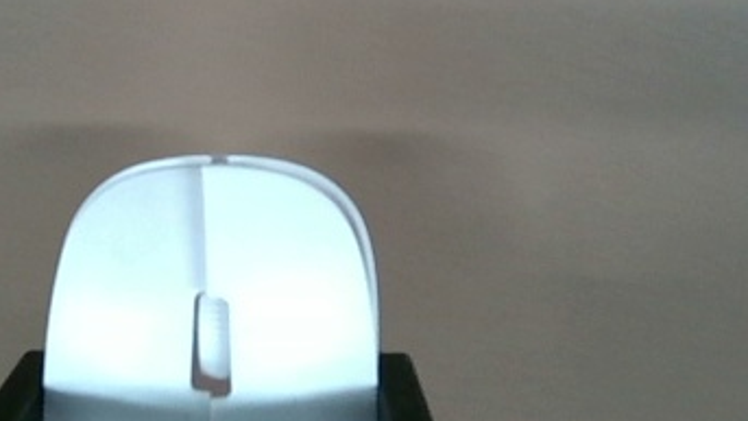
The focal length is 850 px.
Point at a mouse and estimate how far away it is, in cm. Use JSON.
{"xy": [210, 341], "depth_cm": 13.6}
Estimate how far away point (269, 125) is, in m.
0.21
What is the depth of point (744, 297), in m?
0.22
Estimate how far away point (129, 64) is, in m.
0.21
